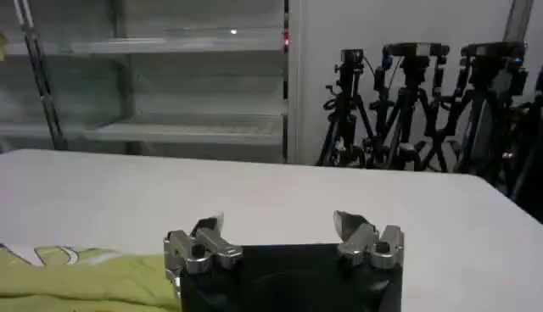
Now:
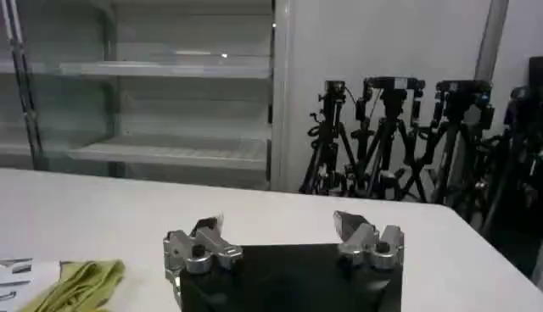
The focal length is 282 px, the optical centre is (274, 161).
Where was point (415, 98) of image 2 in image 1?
[438, 66]
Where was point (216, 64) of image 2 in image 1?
[227, 36]
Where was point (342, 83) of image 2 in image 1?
[360, 52]
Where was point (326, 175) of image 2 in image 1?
[343, 148]
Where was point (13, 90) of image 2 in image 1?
[29, 73]
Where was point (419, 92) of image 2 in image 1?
[442, 59]
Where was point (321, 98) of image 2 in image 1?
[337, 69]
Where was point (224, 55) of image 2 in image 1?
[234, 31]
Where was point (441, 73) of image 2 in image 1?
[466, 37]
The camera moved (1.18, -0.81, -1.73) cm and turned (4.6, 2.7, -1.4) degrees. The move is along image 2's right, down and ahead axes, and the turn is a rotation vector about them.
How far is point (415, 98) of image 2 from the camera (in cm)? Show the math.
In image 1: (438, 66)
Lens distortion: small
Without the rotation = (438, 66) rotated by (-4.6, -2.7, 1.4) degrees = (419, 96)
Parallax in x = 419 - 415 = 4 px, too small to triangulate
Depth by eye: about 125.9 cm
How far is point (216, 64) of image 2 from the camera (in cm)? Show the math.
In image 1: (227, 36)
Lens distortion: small
Without the rotation = (227, 36) rotated by (-4.6, -2.7, 1.4) degrees = (218, 60)
Parallax in y = 60 - 64 = -4 px, too small to triangulate
Depth by eye: about 146.9 cm
